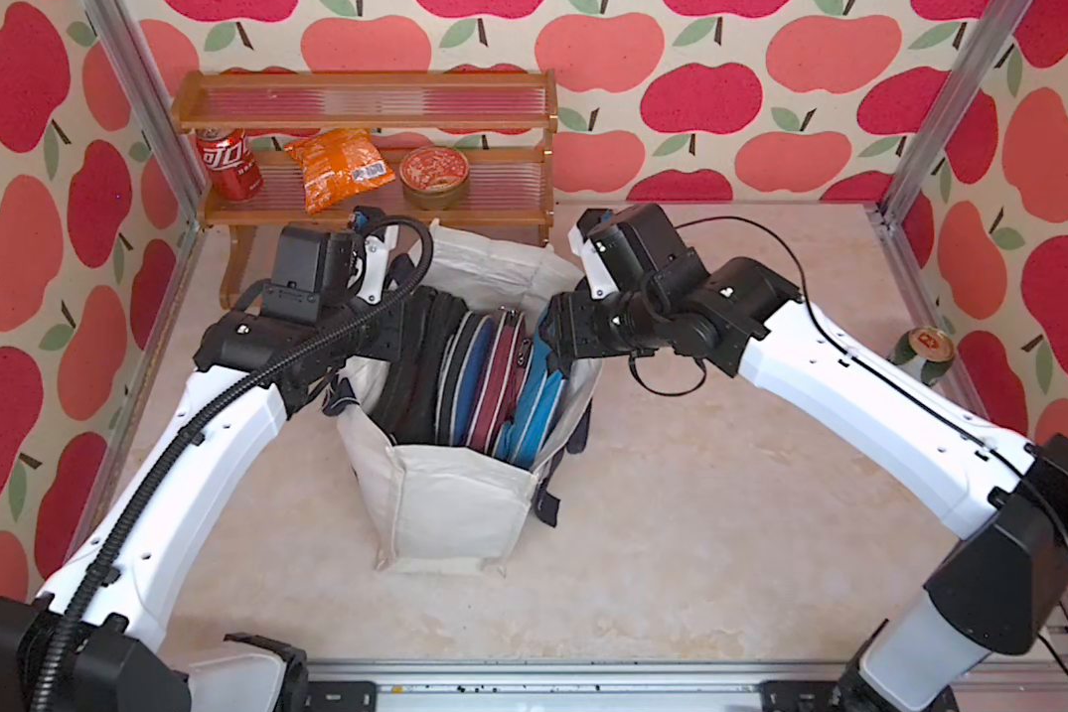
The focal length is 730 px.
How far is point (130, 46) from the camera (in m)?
1.01
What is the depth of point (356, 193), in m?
1.02
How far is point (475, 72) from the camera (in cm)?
109.0
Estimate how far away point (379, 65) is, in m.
1.08
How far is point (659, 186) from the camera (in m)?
1.25
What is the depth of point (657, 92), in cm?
111.5
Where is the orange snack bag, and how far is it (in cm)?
(338, 165), 101.2 cm
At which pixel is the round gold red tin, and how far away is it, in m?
(430, 177), 1.005 m
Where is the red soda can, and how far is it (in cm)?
(228, 162), 96.3 cm
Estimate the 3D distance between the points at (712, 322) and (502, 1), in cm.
63.9
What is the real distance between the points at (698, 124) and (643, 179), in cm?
13.6
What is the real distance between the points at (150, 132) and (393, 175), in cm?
40.4
